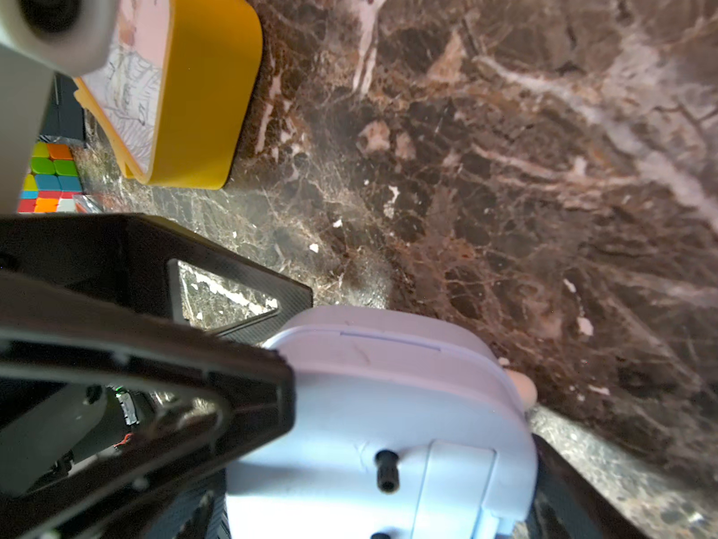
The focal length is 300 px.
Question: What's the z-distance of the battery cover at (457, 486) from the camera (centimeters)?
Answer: 7.7 cm

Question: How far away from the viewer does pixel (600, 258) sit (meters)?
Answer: 0.088 m

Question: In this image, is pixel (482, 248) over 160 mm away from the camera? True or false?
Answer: False

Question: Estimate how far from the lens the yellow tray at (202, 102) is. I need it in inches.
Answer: 6.0 in

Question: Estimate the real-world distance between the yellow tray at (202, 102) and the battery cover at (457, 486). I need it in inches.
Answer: 7.2 in

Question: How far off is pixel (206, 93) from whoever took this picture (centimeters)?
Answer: 15.2 cm

